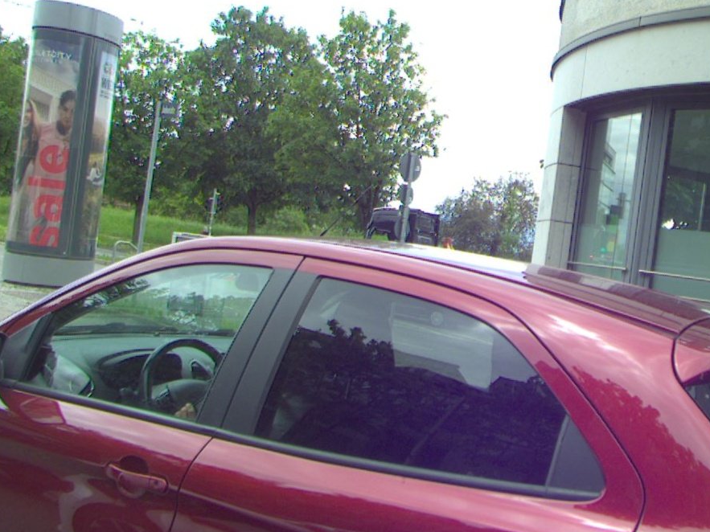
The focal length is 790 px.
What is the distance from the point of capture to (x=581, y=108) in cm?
687

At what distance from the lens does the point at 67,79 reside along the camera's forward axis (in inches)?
581

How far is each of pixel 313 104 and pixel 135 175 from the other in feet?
34.5

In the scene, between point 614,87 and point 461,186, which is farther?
point 461,186

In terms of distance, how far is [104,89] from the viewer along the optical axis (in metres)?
15.1

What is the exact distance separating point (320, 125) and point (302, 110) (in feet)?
7.50

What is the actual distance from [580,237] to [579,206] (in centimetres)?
27

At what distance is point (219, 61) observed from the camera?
41.5 m

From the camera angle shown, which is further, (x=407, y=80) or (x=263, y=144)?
(x=263, y=144)

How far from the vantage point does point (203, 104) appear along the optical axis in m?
41.3

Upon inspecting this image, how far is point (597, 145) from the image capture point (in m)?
6.98

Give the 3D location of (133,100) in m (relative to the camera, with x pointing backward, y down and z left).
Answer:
(-38.30, -7.30, 9.87)

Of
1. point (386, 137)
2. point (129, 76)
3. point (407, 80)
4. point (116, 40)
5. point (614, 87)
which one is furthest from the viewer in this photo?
point (129, 76)

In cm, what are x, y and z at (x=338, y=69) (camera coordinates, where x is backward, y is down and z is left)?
(-3401, -799, 60)

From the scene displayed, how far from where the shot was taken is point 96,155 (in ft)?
49.7

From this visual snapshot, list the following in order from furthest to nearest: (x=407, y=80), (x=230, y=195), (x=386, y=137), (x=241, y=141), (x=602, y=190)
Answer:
(x=230, y=195)
(x=241, y=141)
(x=386, y=137)
(x=407, y=80)
(x=602, y=190)

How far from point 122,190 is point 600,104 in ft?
122

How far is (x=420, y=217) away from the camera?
30.0 m

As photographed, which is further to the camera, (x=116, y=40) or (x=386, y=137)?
(x=386, y=137)

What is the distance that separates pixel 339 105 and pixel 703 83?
2856 cm

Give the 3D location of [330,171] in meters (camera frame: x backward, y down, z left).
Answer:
(-32.81, -3.69, 0.89)

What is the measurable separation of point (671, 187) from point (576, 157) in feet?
4.29

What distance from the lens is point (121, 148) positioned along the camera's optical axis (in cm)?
4150
